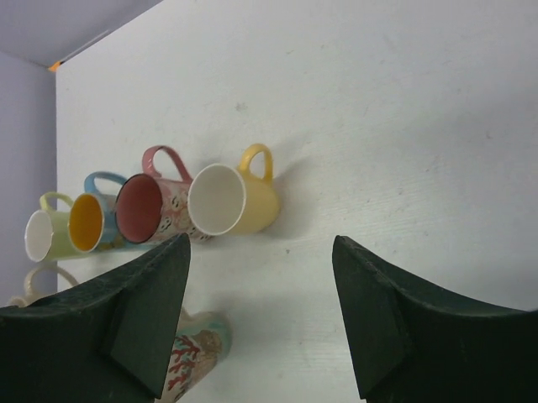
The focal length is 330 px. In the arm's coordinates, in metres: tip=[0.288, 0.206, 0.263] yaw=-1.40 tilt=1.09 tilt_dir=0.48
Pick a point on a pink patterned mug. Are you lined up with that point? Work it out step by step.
Pink patterned mug: pixel (152, 213)
Spot straight below the gripper: (380, 244)
Offset right in the image ≈ -0.261 m
Offset up in the image ≈ 0.040 m
Image right, in the arm's axes = (cos(yaw), sin(yaw)) = (cos(-1.40), sin(-1.40)) = (0.170, -0.985)
Image up, in the arm's axes = (-sin(yaw), cos(yaw)) = (0.985, 0.170)
Move = offset right × image right + offset up × image up = -0.261 × (0.170, -0.985) + 0.040 × (0.985, 0.170) = (-0.005, 0.264) m
Goal = tip + move = (0.288, 0.206) + (-0.005, 0.264) = (0.283, 0.470) m
Distance to move = √((-0.005)² + 0.264²) = 0.264 m
Lined up (within 0.02 m)? 0.264 ≥ 0.02, so no
